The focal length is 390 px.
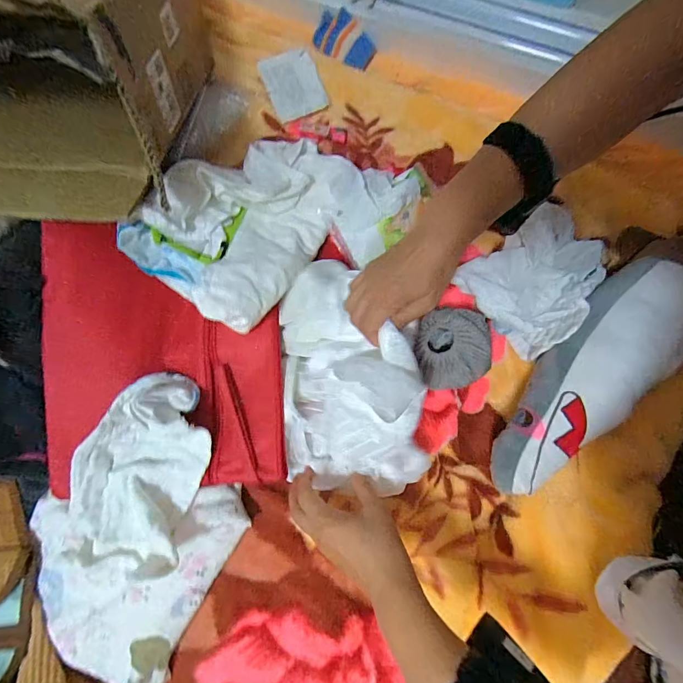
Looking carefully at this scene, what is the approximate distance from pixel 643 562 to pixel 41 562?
23.84 inches

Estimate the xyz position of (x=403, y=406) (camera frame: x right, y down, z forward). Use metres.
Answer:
(0.051, 0.054, 0.316)

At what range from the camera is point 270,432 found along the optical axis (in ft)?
1.379

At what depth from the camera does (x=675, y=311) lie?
1.185ft

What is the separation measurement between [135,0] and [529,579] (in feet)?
2.364

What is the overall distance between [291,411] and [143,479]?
0.557ft

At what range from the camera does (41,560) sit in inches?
17.49

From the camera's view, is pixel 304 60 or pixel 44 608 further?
pixel 304 60

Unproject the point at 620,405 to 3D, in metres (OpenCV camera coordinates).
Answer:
(0.264, 0.061, 0.354)

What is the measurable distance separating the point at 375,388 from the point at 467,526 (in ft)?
0.703

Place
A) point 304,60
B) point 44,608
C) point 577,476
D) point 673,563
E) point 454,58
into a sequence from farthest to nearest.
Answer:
point 304,60, point 454,58, point 44,608, point 577,476, point 673,563

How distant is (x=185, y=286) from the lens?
0.452 meters

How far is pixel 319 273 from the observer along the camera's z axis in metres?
0.418

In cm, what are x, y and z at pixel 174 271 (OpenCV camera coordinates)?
(-19.1, -8.0, 45.0)

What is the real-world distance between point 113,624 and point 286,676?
0.185 metres

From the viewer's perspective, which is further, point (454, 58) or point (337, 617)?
point (454, 58)

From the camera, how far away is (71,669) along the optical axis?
1.359 ft

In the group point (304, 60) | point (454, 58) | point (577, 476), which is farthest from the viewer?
point (304, 60)

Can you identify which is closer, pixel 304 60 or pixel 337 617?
pixel 337 617

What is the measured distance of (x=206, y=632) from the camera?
0.418 metres

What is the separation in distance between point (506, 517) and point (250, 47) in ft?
2.332

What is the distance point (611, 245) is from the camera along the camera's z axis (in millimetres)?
453

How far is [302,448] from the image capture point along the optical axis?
0.412 metres
